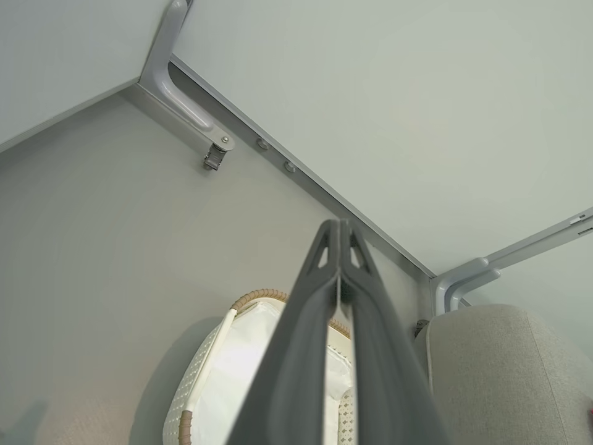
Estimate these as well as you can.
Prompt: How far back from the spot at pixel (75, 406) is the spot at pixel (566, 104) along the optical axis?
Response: 4.7 in.

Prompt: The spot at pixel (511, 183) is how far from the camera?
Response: 25.3 in.

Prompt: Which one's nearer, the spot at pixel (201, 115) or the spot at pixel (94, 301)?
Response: The spot at pixel (94, 301).

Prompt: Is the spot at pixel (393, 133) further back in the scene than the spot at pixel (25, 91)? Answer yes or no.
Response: Yes.

